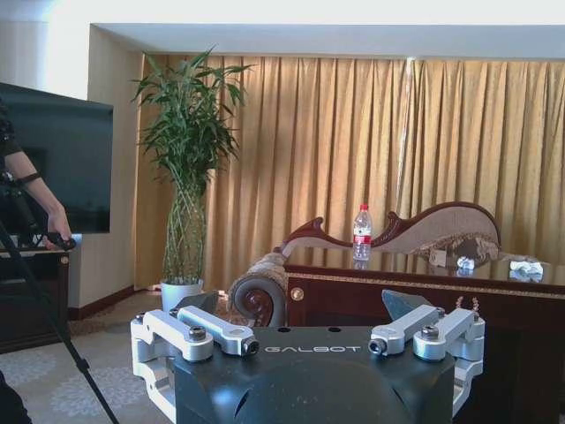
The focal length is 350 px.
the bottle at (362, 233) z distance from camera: 127 centimetres
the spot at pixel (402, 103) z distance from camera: 312 centimetres
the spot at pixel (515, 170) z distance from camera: 306 centimetres
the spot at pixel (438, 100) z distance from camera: 312 centimetres
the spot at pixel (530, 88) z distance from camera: 305 centimetres
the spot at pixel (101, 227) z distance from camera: 251 centimetres
